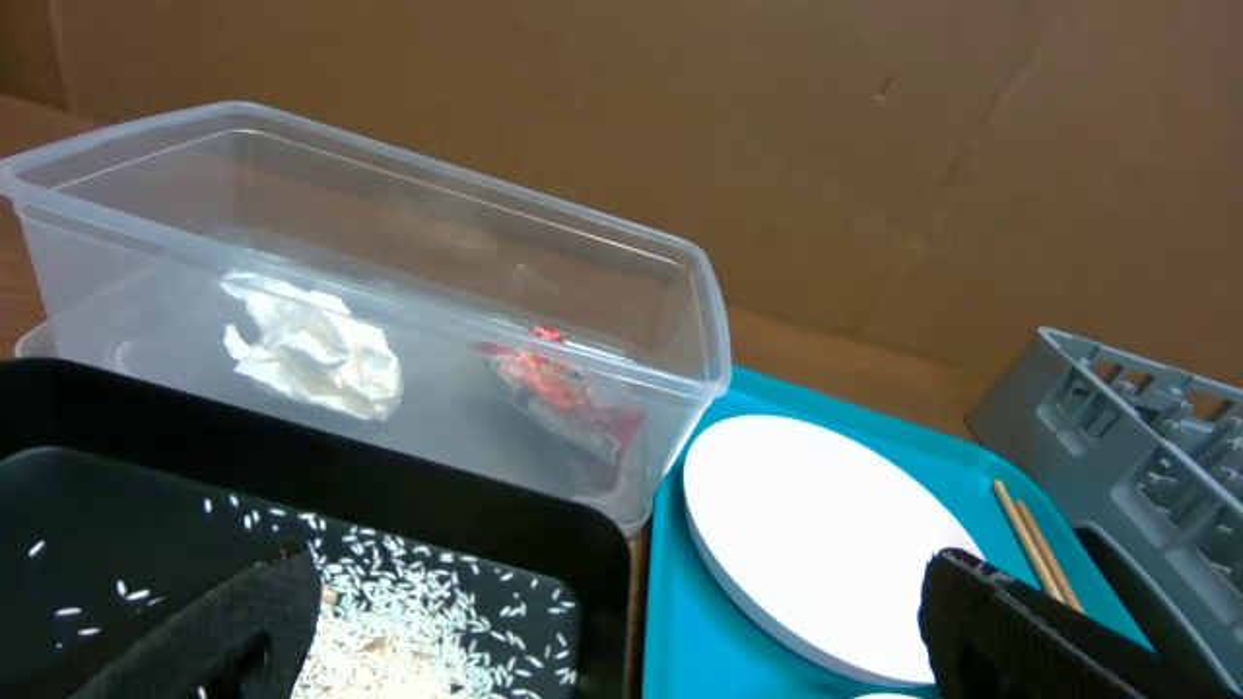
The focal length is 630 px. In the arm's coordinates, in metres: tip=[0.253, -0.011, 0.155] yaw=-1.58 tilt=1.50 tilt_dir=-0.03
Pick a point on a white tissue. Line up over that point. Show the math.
White tissue: at (321, 360)
Going straight down, the gripper lands: below the picture
Gap right in the picture ≈ -0.105 m
Gap up in the picture ≈ 0.169 m
Picture right, in the arm's axes = (cos(yaw), sin(yaw)) = (cos(-1.58), sin(-1.58)) = (-0.009, -1.000)
Picture up, in the arm's axes = (-sin(yaw), cos(yaw)) = (1.000, -0.009)
Move = gap right · picture right + gap up · picture up = -0.105 · (-0.009, -1.000) + 0.169 · (1.000, -0.009) = (0.170, 0.103) m
Target = tip + move = (0.253, -0.011) + (0.170, 0.103) = (0.423, 0.092) m
Distance to move = √(0.170² + 0.103²) = 0.199 m
Already lined up (within 0.02 m)? 0.199 ≥ 0.02, so no
